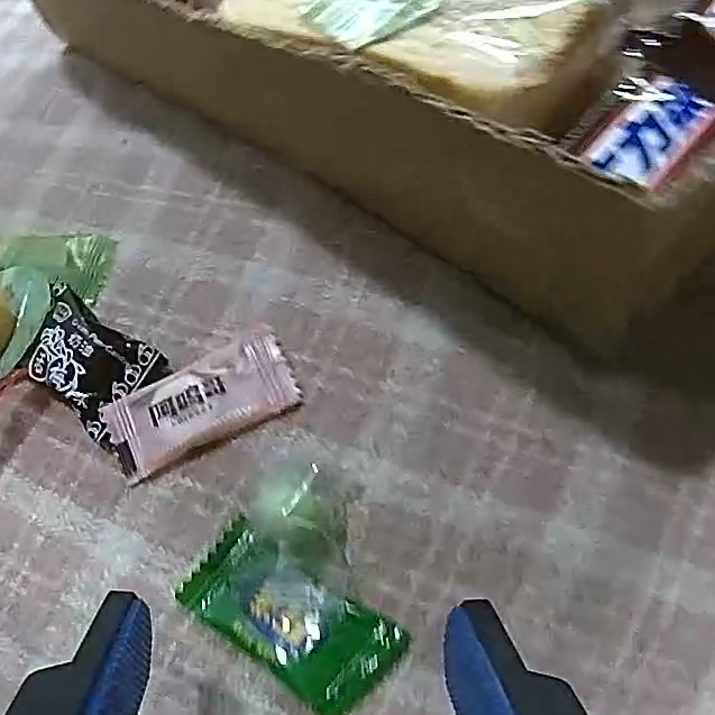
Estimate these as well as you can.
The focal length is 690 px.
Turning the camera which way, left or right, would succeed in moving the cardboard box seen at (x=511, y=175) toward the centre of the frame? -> right
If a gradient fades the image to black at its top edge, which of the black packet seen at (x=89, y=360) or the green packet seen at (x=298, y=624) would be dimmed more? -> the black packet
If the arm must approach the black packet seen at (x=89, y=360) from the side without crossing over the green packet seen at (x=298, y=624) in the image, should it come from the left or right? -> left
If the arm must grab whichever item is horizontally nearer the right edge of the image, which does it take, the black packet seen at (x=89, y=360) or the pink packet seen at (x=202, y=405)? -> the pink packet
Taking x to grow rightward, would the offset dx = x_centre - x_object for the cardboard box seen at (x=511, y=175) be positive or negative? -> negative
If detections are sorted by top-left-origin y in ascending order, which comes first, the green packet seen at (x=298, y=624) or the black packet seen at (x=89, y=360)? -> the black packet
